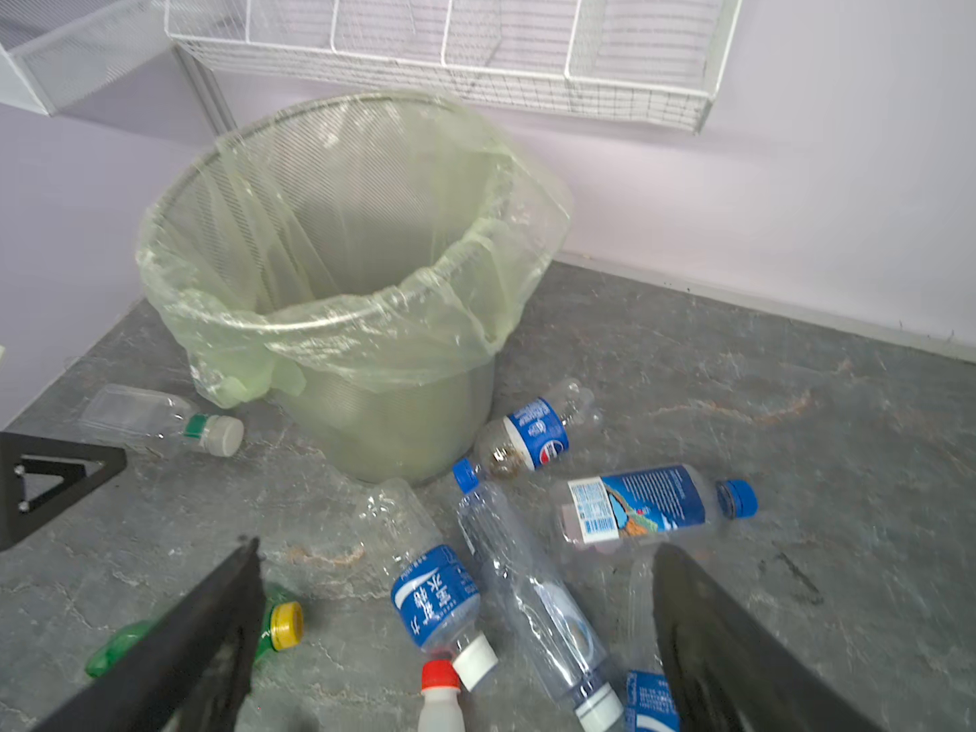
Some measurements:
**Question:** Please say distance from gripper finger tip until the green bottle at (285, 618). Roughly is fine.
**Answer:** 14 in

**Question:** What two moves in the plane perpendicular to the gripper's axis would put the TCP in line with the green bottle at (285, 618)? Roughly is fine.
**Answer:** 5 in left, 11 in down

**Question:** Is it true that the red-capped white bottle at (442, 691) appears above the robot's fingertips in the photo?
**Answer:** no

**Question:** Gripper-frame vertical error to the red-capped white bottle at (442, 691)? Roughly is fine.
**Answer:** 12 in down

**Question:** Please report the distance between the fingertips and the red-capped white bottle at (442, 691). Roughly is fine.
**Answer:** 13 in

